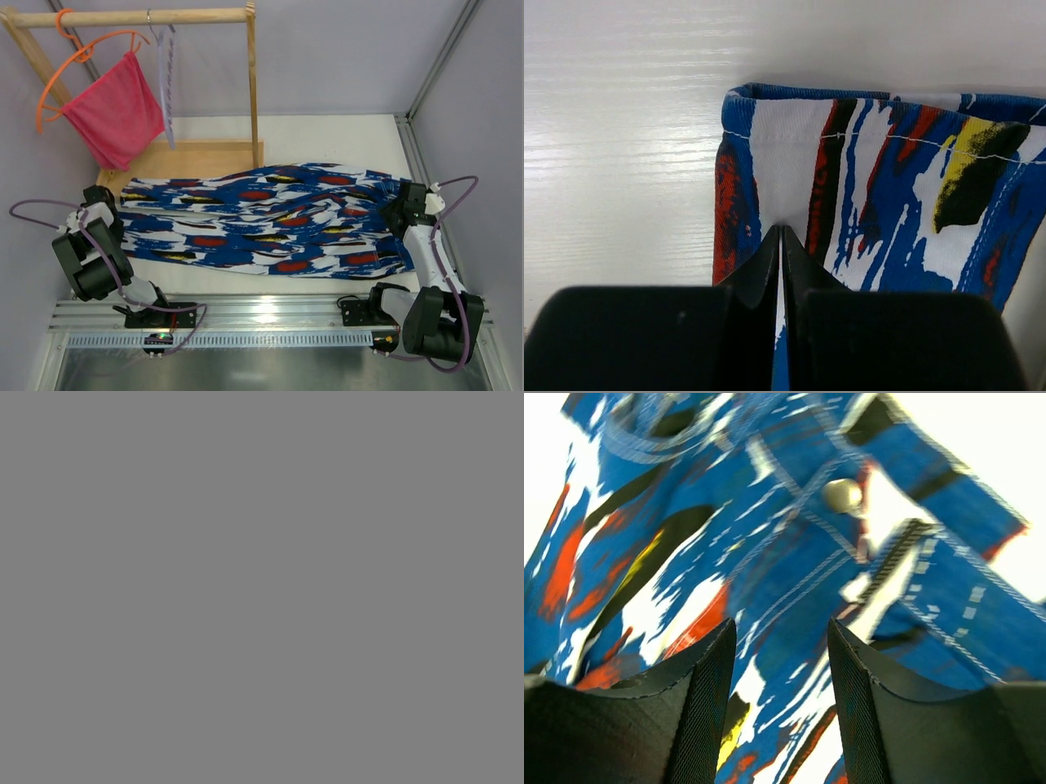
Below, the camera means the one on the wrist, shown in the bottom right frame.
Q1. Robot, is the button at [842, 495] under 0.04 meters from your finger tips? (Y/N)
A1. N

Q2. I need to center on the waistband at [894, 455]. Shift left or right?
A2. Going by the photo, right.

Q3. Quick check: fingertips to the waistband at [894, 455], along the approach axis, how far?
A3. Roughly 2.6 inches ahead of the tips.

